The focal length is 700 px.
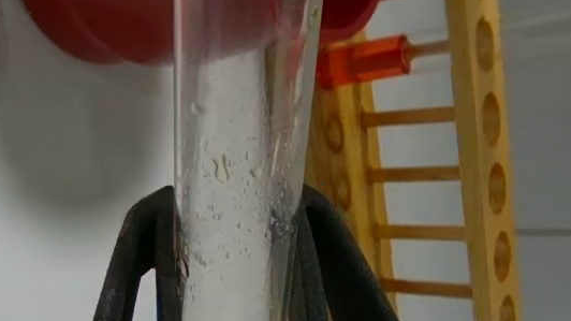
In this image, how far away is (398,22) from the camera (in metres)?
0.45

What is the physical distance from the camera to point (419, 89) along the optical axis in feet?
1.54

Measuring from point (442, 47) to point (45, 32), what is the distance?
0.19m

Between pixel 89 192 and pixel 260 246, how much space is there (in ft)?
0.31

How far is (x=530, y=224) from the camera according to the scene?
0.51 metres

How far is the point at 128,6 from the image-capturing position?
0.621 feet

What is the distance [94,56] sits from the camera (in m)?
0.22

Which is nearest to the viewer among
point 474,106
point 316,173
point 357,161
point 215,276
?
point 215,276

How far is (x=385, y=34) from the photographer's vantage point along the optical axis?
17.07 inches

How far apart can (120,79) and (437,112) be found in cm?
16.4

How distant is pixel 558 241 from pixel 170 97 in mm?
338

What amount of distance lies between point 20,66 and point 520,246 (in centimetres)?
40.5

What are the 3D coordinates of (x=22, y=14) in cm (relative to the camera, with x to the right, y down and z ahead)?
(-8.2, -4.6, 21.2)

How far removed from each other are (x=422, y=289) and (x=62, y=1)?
0.25 meters

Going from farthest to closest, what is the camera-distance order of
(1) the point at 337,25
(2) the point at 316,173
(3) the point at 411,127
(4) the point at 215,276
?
(3) the point at 411,127 > (2) the point at 316,173 > (1) the point at 337,25 > (4) the point at 215,276

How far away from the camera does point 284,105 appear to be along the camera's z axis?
0.501ft

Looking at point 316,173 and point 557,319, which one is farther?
point 557,319

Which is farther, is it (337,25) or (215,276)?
(337,25)

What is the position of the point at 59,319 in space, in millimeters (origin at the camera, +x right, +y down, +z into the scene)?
(-74, 52, 219)

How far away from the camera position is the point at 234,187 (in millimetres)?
156

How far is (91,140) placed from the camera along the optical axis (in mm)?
235

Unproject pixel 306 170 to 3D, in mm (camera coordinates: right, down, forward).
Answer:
(8, 5, 332)

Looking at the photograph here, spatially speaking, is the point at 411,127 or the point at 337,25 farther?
the point at 411,127
